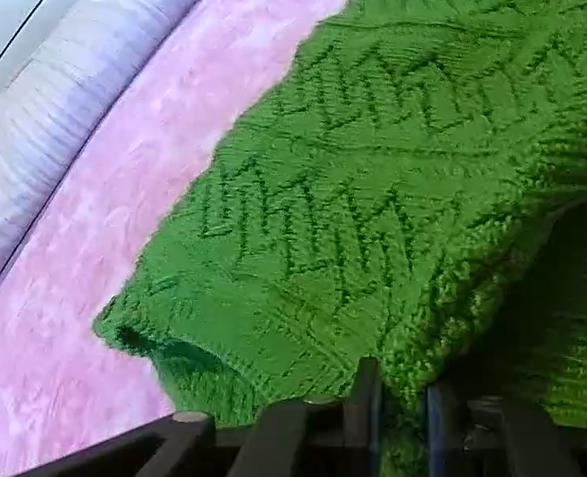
<question>How far do you reckon pixel <159, 475> is from pixel <214, 18>, in millimetres? Format: JSON</question>
<answer>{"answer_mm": 708}</answer>
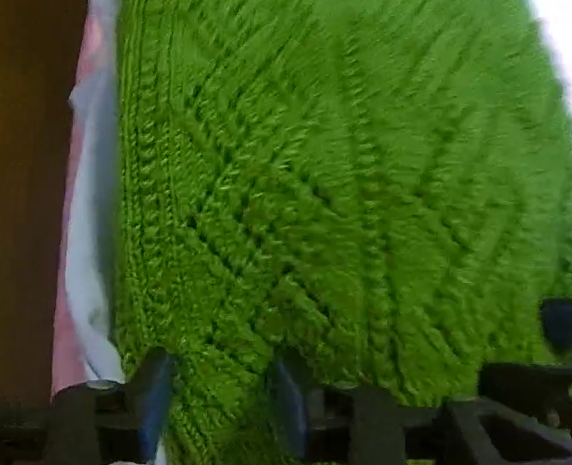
<question>How far do you reckon pixel <537, 351> is from pixel <361, 48>, in millimetres? Format: JSON</question>
<answer>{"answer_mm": 132}</answer>
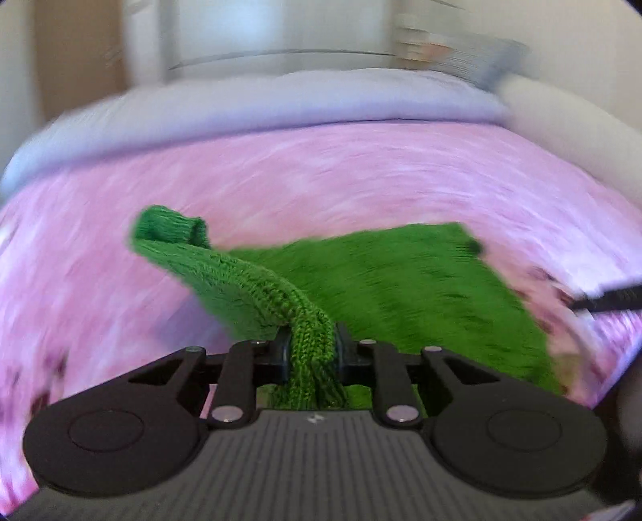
<question>How far do you reckon pixel <254, 41> is from pixel <278, 126>, in millimetres? Format: JSON</question>
<answer>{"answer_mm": 1364}</answer>
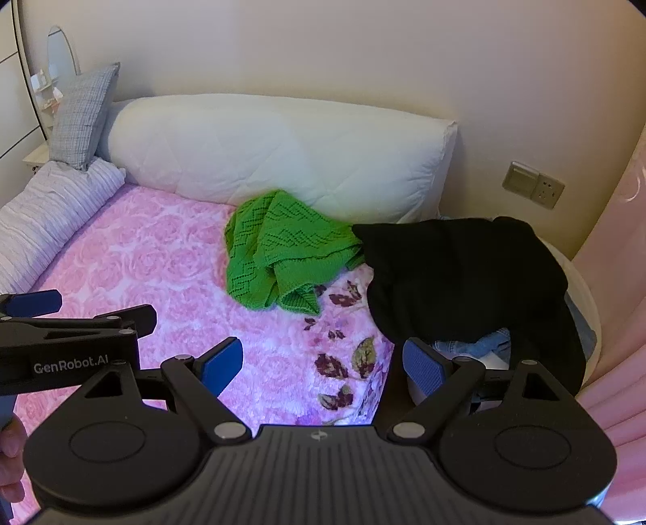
<question>How far do you reckon pixel <533, 212> is from pixel <218, 406>, in millimetres? Format: JSON</question>
<answer>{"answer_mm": 921}</answer>
